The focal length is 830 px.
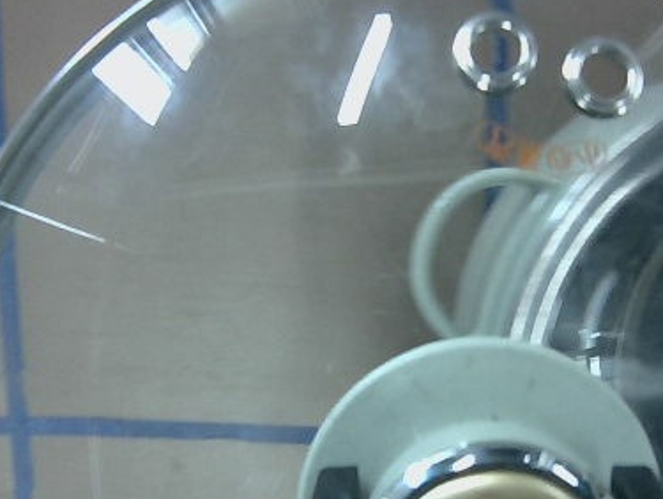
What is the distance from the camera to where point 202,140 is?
0.390 m

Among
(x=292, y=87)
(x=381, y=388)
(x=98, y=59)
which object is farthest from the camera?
(x=292, y=87)

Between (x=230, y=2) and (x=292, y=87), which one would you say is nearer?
(x=230, y=2)

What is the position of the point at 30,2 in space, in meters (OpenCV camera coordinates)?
(-0.139, -0.115, 0.416)

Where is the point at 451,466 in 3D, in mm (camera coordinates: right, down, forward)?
(19, 35, 129)

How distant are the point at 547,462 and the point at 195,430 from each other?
0.335m

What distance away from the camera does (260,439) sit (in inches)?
17.28

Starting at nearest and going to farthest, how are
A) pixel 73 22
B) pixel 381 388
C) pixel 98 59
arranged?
1. pixel 381 388
2. pixel 98 59
3. pixel 73 22

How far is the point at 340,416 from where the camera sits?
153mm

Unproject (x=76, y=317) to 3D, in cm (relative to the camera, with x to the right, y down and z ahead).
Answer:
(-12.8, 3.5, 43.5)

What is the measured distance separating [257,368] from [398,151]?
0.136 meters

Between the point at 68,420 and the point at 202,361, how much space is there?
0.075 metres

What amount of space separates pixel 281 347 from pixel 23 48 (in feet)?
0.619

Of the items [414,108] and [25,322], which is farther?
[25,322]

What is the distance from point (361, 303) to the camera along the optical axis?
432mm

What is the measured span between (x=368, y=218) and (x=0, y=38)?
7.58 inches

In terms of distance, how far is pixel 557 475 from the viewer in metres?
0.126

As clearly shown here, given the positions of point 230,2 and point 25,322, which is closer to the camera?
point 230,2

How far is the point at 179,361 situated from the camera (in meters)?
0.438

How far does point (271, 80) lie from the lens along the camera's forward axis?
364 millimetres

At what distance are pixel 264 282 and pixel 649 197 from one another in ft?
0.828

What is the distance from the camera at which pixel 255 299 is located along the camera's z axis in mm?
434

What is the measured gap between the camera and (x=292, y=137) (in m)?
0.400
